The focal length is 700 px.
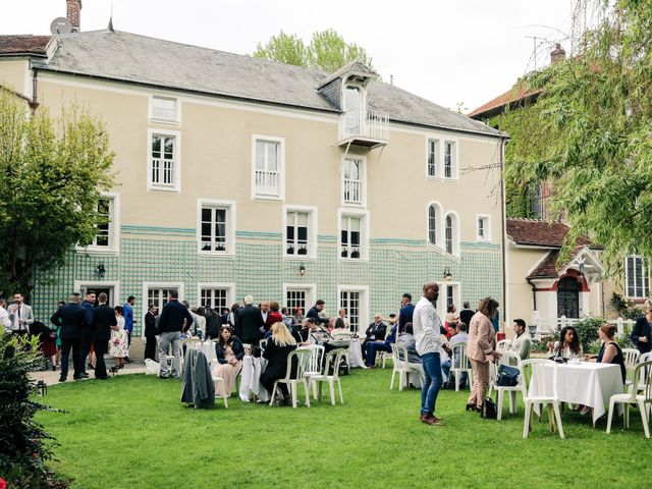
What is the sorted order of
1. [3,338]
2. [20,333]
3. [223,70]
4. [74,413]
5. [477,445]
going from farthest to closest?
[223,70] → [20,333] → [74,413] → [477,445] → [3,338]

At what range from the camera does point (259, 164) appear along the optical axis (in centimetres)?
2419

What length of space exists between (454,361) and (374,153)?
14.0 metres

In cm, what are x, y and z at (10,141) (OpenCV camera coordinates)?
(-834, -273, 1842)

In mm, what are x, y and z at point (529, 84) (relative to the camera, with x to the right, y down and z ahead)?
(2633, -2078, 9023)

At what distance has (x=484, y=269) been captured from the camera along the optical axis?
2889 centimetres

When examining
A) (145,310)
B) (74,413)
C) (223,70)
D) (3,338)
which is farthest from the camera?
(223,70)

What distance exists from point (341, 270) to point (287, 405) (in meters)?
13.9

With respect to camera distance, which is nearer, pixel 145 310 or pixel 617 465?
pixel 617 465

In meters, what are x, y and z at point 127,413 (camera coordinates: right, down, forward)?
(-3.11, 2.65, 10.94)

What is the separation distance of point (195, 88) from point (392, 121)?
25.9 feet

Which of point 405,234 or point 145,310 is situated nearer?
point 145,310

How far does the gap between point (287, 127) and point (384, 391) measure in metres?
13.5

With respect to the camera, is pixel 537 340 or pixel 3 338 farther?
pixel 537 340

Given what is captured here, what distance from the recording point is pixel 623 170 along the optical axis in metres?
8.24

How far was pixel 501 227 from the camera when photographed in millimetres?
29469

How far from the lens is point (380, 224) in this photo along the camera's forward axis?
26312 millimetres

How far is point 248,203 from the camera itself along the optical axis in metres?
23.7

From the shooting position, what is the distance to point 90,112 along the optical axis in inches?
827

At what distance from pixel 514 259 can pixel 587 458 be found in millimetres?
22529

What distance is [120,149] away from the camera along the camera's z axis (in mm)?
21562

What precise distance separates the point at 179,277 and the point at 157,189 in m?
2.87

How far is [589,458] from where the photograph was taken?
777 centimetres
